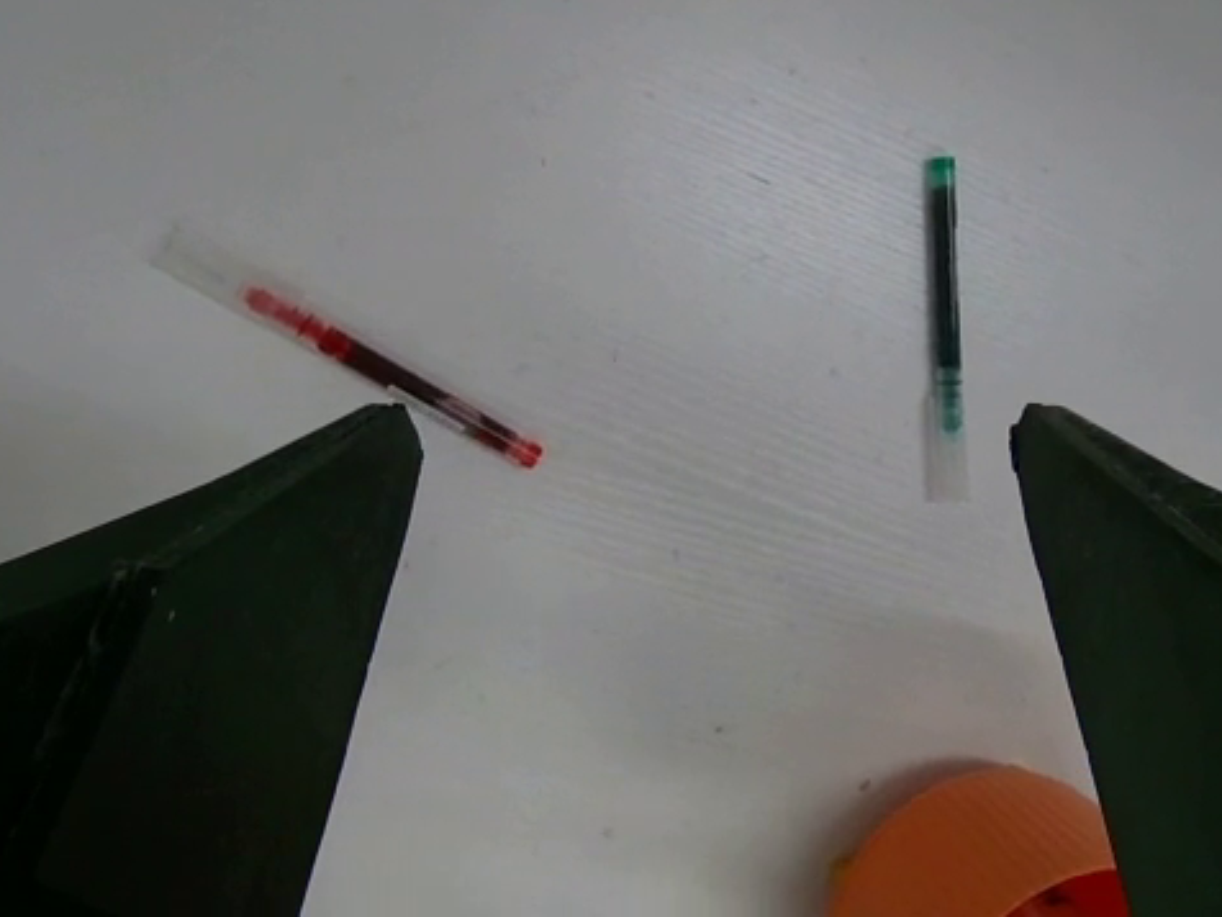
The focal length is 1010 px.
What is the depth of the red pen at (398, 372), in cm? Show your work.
Physical size ≈ 14.4 cm
Endpoints: (165, 245), (543, 451)
Size in the image = √((543 - 165)² + (451 - 245)²) = 430 px
Distance from the camera = focal length · physical size / size in the image = 1010 · 14.4 / 430 = 33.8 cm
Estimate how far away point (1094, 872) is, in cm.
33.5
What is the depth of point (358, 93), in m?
0.346
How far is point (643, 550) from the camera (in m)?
0.383
